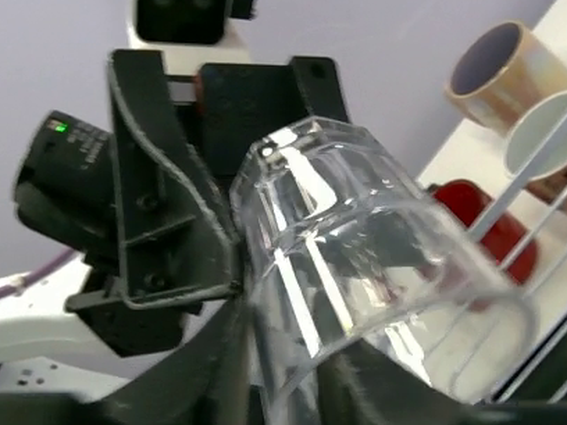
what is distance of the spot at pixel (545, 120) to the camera approx. 44 cm
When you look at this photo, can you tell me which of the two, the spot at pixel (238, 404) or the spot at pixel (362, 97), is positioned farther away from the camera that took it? the spot at pixel (362, 97)
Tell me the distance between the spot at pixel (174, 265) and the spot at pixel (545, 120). approx. 36 cm
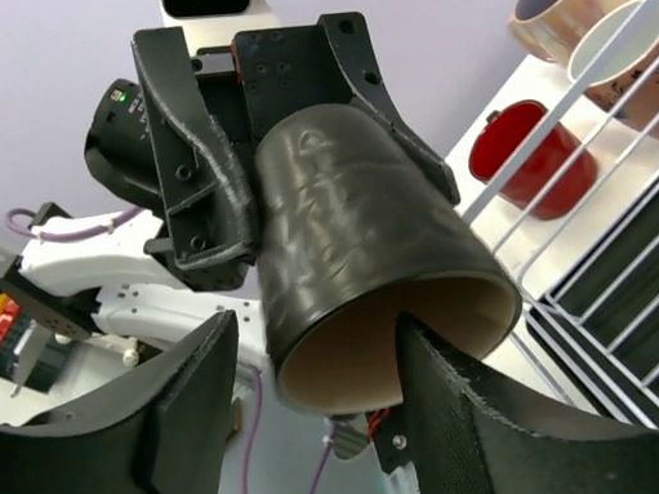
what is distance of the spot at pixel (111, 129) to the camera approx. 33 cm
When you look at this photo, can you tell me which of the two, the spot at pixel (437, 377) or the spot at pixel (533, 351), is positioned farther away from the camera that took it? the spot at pixel (533, 351)
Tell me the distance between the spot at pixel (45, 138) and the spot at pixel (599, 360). approx. 69 cm
